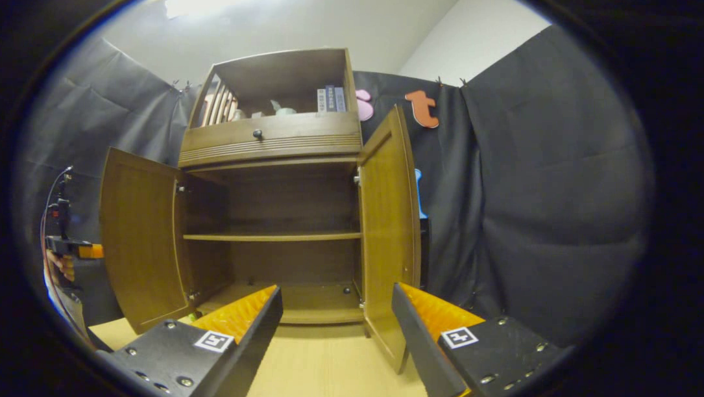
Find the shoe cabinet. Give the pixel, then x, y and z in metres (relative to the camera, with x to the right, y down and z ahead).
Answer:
(272, 223), at (-0.325, 0.118, 0.807)

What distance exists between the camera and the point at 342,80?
824 millimetres

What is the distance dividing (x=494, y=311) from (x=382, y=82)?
157.0 centimetres

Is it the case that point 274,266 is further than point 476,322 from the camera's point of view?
Yes

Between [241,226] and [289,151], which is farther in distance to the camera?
[241,226]

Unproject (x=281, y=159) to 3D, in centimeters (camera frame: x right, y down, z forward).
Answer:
(-18.5, -11.9, 52.3)

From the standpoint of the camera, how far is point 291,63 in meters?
0.69

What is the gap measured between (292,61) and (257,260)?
99.9 cm

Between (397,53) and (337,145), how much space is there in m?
2.49

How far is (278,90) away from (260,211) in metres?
0.68

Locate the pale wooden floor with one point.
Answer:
(321, 379)

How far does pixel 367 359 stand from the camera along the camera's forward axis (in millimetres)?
400

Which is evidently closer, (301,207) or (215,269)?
(215,269)

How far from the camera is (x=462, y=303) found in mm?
920

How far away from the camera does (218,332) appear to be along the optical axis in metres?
0.07

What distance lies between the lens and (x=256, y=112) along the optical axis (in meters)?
0.88

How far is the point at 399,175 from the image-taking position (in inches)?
11.60

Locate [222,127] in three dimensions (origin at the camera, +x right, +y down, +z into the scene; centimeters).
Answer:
(-38.3, -24.9, 50.6)

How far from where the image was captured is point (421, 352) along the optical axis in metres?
0.07
